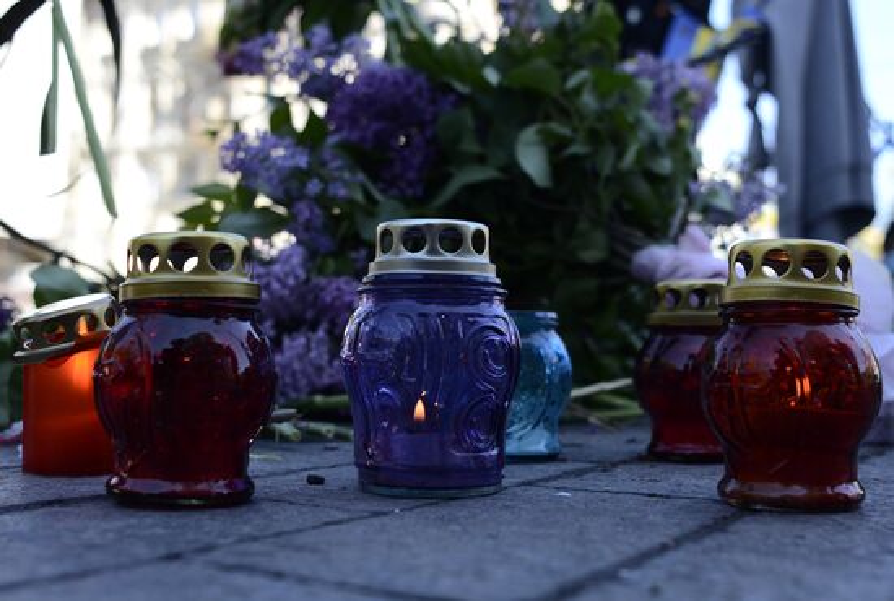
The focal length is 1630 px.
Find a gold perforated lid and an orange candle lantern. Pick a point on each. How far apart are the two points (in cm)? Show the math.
Gold perforated lid: pixel (189, 267), depth ~ 76.8 cm
Orange candle lantern: pixel (64, 387), depth ~ 87.6 cm
Offset in the image plane ~ 10.5 cm
Depth offset = 87.6 - 76.8 = 10.8 cm
Straight-line distance = sqrt(offset in the image plane**2 + depth offset**2) = sqrt(10.5**2 + 10.8**2) = 15.1 cm
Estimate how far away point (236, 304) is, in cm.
76.7
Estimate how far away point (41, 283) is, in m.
1.051
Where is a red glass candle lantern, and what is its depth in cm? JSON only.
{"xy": [792, 379], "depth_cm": 76.6}
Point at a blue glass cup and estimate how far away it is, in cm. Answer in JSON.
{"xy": [429, 363], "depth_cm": 79.6}
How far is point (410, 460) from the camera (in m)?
0.798
